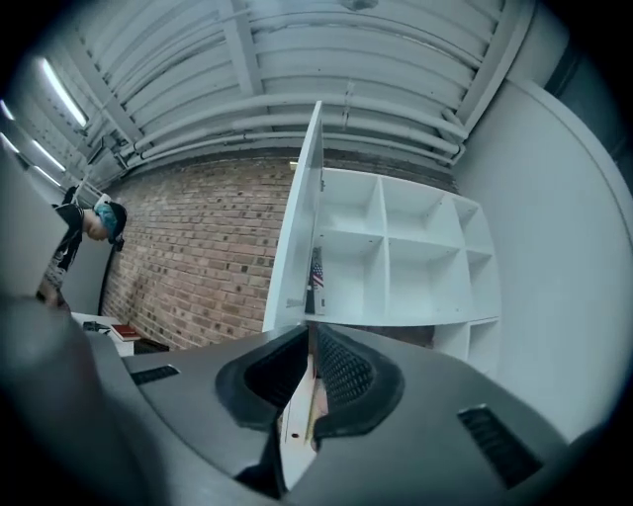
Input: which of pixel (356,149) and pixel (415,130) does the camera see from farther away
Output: pixel (356,149)
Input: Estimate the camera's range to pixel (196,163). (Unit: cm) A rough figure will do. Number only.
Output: 116
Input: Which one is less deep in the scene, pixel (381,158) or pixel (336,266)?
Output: pixel (336,266)
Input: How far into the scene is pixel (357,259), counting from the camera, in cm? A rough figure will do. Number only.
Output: 66
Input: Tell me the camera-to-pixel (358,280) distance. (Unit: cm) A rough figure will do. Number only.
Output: 64
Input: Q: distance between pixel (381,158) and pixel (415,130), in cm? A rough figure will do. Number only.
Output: 37
